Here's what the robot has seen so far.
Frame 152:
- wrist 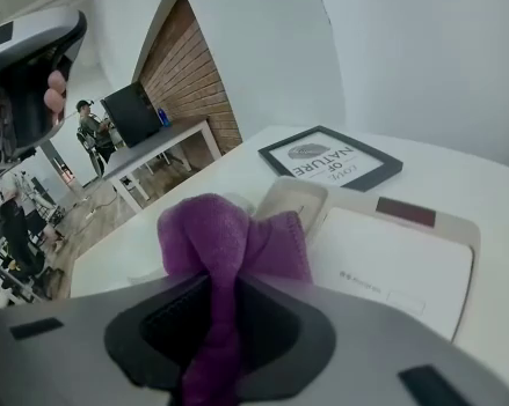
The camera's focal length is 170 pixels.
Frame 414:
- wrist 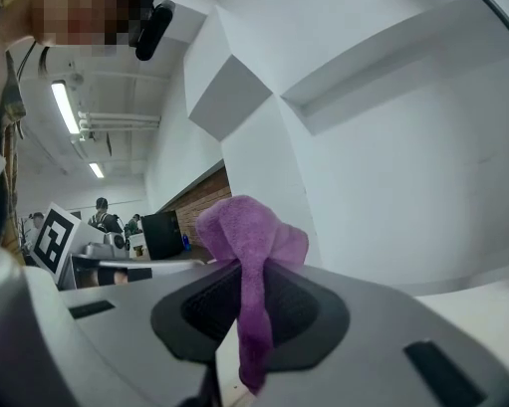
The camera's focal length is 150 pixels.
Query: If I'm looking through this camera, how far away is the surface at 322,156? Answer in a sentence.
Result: The camera is separated from the surface at 322,156 by 57.0 centimeters.
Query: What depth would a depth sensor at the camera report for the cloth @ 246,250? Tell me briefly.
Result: The camera is separated from the cloth @ 246,250 by 10.4 centimeters.
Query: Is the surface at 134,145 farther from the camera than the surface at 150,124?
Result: yes
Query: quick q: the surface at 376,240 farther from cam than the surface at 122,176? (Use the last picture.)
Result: no
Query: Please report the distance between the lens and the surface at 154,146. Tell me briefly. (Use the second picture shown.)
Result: The surface at 154,146 sits 251.8 centimeters from the camera.
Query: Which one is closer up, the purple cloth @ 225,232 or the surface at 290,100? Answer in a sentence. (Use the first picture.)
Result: Looking at the purple cloth @ 225,232 and the surface at 290,100, the camera sits closer to the purple cloth @ 225,232.
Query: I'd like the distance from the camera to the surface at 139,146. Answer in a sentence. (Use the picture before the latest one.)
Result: The surface at 139,146 has a depth from the camera of 120.4 centimeters.
